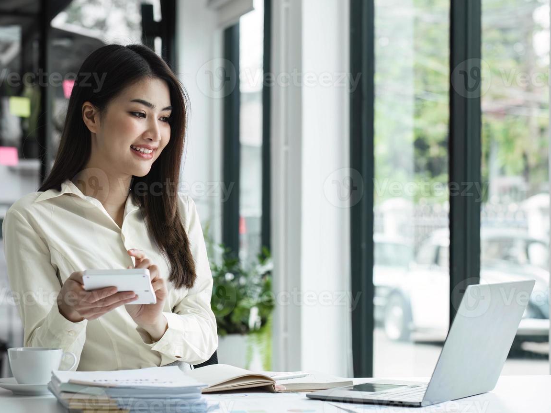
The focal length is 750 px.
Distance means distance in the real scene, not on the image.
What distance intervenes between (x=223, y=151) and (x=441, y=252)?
5.30 feet

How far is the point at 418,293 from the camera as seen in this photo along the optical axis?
12.0 ft

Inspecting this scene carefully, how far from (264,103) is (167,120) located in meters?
2.09

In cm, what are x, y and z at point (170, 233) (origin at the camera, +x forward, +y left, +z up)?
(197, 28, -7)

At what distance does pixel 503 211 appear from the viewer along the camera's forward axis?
171 inches

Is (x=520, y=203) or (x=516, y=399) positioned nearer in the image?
(x=516, y=399)

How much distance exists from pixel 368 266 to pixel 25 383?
2.26 m

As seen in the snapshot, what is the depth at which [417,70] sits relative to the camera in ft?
13.1

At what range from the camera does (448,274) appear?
2.89 metres

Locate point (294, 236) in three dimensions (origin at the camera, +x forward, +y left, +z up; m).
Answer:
(3.41, -0.08, -0.14)

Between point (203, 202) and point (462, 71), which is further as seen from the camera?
point (203, 202)

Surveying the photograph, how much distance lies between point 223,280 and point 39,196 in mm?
1988

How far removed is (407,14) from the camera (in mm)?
3933

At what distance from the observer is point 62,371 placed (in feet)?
4.65

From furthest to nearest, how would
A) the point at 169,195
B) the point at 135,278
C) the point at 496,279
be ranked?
1. the point at 496,279
2. the point at 169,195
3. the point at 135,278

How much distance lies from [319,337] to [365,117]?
1030 mm

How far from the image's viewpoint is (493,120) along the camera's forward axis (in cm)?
522

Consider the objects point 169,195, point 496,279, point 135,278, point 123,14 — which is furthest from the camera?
point 123,14

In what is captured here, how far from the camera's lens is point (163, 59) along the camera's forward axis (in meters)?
2.06

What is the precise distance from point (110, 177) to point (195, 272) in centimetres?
33

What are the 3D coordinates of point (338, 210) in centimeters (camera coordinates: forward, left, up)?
(346, -29, -2)

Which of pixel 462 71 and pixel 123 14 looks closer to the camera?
pixel 462 71

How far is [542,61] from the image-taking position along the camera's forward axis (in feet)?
16.9
